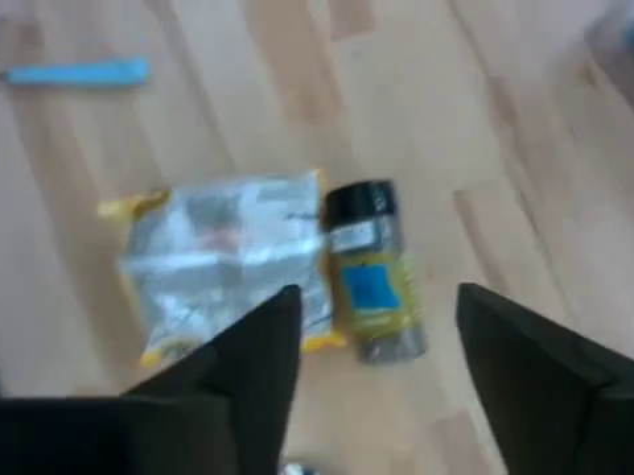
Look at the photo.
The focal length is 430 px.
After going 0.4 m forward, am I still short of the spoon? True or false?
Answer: False
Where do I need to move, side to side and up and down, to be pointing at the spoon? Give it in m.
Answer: That's 0.165 m left and 0.058 m up.
